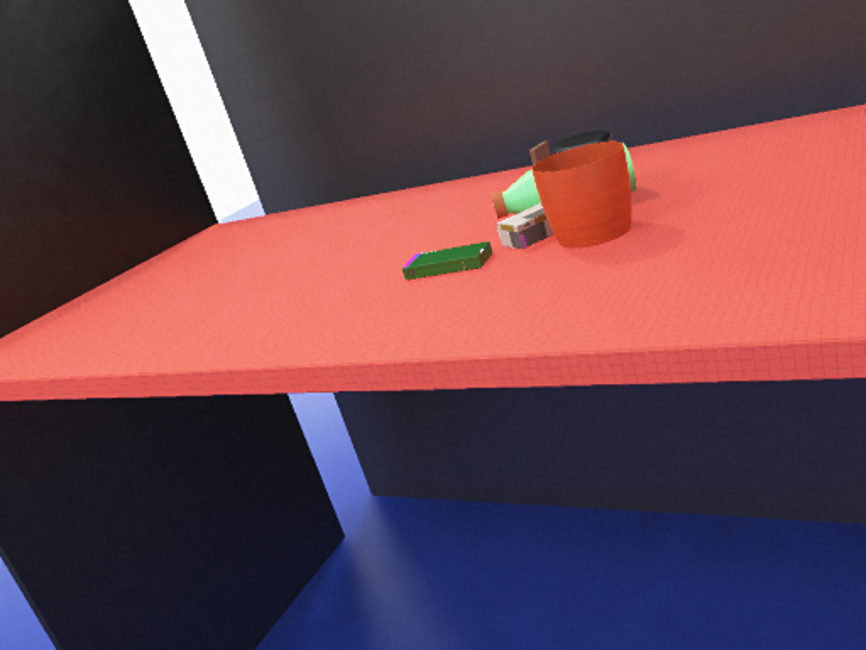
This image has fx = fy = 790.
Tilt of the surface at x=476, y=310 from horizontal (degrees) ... 0°
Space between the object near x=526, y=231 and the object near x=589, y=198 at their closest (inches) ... 0.3 inches
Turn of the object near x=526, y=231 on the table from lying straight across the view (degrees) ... 31°
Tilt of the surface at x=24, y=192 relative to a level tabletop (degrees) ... 90°
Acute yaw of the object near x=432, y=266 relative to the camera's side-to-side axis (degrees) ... 20°
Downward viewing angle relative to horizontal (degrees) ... 21°
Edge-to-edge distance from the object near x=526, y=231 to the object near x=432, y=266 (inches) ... 0.7 inches
